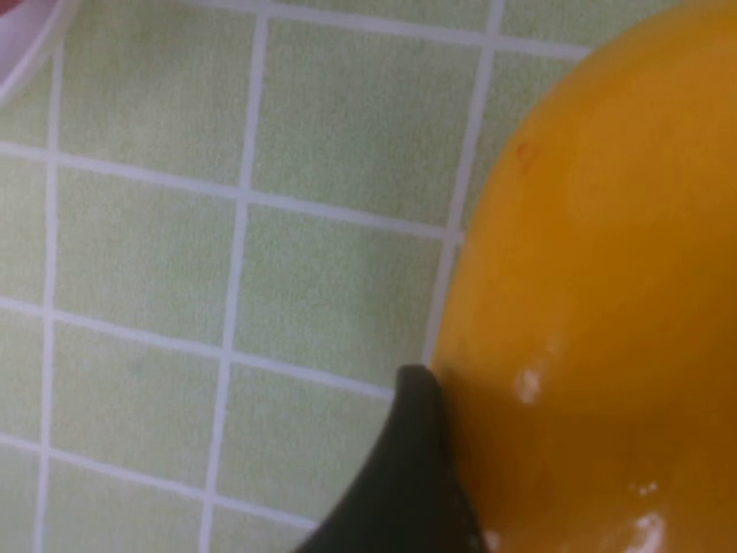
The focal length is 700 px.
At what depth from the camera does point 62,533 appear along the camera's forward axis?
218mm

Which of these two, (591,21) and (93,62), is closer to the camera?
(591,21)

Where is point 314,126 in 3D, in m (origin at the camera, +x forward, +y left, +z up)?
(0.177, 0.013, 0.042)

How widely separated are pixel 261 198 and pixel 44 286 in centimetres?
7.2

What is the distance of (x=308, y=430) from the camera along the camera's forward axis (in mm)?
196

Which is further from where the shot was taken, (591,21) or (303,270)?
(303,270)

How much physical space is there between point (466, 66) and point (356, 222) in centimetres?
4.6

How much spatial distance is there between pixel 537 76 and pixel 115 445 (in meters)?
0.155

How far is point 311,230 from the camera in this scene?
18.2 cm

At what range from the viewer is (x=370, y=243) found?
177 millimetres

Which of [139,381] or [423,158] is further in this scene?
[139,381]

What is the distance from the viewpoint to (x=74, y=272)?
0.657ft

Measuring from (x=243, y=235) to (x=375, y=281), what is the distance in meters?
0.038

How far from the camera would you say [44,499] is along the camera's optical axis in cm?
22.0

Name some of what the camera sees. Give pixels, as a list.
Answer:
- mango (600,287)

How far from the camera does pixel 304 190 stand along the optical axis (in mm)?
181

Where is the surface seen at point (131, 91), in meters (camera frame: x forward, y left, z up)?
(0.185, 0.062, 0.053)

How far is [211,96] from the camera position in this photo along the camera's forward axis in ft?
0.589
